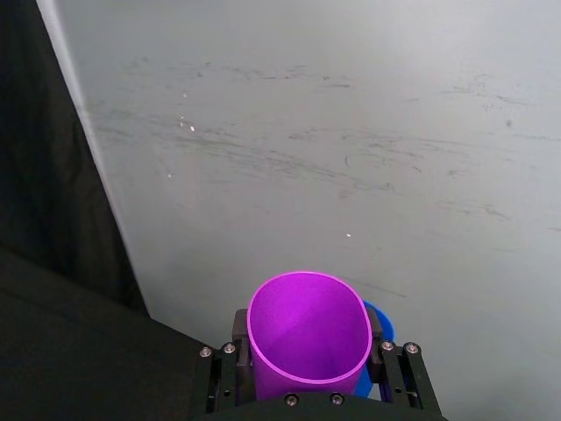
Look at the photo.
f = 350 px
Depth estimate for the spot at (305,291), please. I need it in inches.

7

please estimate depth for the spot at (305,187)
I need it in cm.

57

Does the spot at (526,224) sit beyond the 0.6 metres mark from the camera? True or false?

false

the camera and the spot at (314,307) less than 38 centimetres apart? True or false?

true

